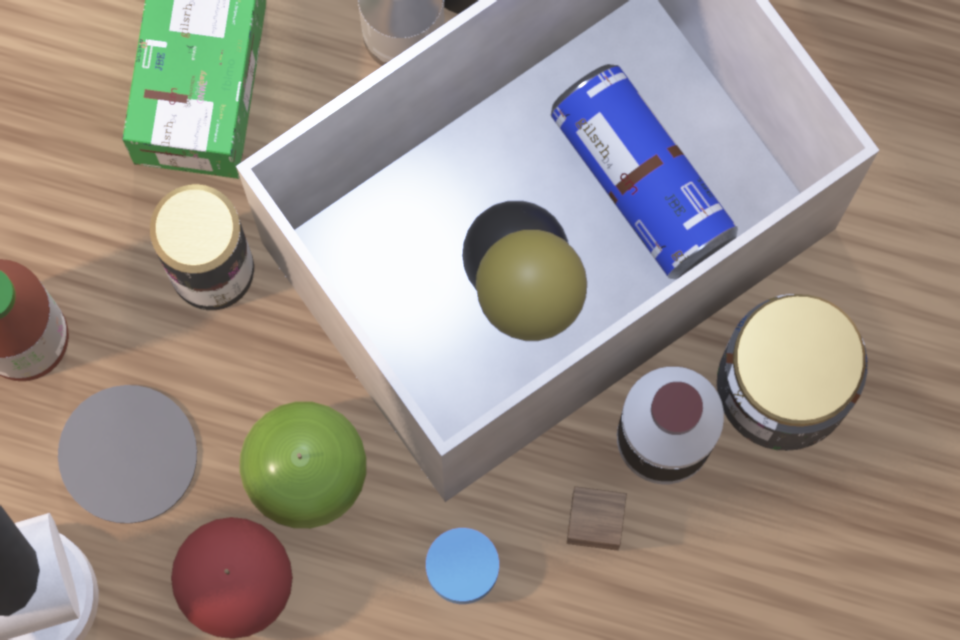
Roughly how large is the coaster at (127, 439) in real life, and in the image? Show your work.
Real span ≈ 8.6 cm
Endpoints: (127, 385), (127, 523)
Span in pixels = 523 − 385 = 138 px
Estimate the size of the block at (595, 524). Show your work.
Real span ≈ 3.5 cm
Endpoints: (593, 547), (600, 490)
Span in pixels = √((600 − 593)² + (547 − 490)²) = 57 px
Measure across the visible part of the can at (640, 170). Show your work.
Real span ≈ 5.2 cm
Endpoints: (608, 194), (676, 145)
Span in pixels = √((676 − 608)² + (194 − 145)²) = 84 px
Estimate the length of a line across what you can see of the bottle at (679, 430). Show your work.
Real span ≈ 5.9 cm
Endpoints: (625, 403), (713, 447)
Span in pixels = √((713 − 625)² + (447 − 403)²) = 98 px
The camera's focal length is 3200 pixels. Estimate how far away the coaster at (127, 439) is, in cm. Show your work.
Depth = focal length × real span ÷ span in pixels = 3200 × 8.6 ÷ 138 = 199.4 cm
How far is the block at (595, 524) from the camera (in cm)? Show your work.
Depth = focal length × real span ÷ span in pixels = 3200 × 3.5 ÷ 57 = 196.5 cm
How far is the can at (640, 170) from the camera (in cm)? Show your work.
Depth = focal length × real span ÷ span in pixels = 3200 × 5.2 ÷ 84 = 198.1 cm
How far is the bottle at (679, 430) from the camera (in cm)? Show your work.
Depth = focal length × real span ÷ span in pixels = 3200 × 5.9 ÷ 98 = 192.7 cm
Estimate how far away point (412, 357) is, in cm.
199.4
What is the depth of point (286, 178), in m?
1.87
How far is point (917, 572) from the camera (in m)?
1.97
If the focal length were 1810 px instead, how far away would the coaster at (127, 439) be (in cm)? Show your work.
Depth = focal length × real span ÷ span in pixels = 1810 × 8.6 ÷ 138 = 112.8 cm
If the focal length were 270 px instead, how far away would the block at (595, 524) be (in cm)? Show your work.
Depth = focal length × real span ÷ span in pixels = 270 × 3.5 ÷ 57 = 16.6 cm
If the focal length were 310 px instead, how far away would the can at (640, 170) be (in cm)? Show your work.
Depth = focal length × real span ÷ span in pixels = 310 × 5.2 ÷ 84 = 19.2 cm
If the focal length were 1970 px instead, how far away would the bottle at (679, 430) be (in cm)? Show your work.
Depth = focal length × real span ÷ span in pixels = 1970 × 5.9 ÷ 98 = 118.6 cm
